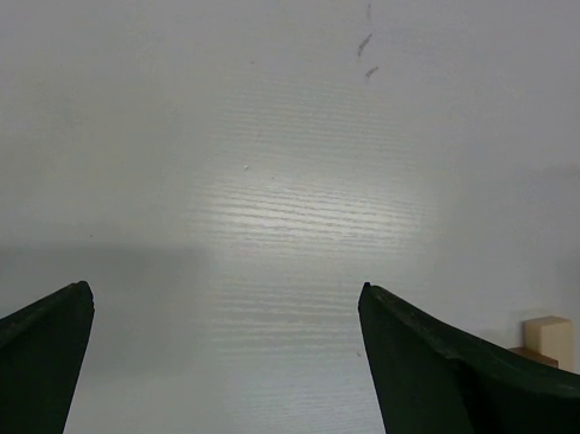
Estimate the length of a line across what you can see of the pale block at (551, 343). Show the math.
Real size ≈ 3.3 cm
Opposite edges: (524, 343), (573, 343)
Size in pixels = 573 − 524 = 49 px
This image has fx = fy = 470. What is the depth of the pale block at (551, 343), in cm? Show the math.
Distance = focal length × real size ÷ size in pixels = 470 × 3.3 ÷ 49 = 31.7 cm
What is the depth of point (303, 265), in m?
0.286
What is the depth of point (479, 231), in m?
0.317
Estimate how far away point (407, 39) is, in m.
0.294
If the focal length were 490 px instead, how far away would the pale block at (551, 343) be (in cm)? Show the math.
Distance = focal length × real size ÷ size in pixels = 490 × 3.3 ÷ 49 = 33.0 cm
